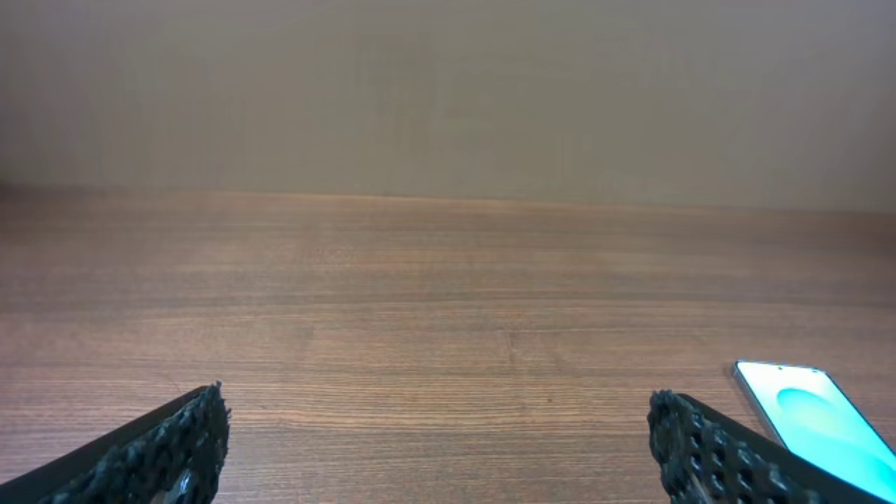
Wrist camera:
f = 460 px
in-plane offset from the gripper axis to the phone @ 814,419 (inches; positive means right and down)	[10.1, 6.7]
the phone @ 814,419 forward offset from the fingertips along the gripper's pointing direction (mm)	161
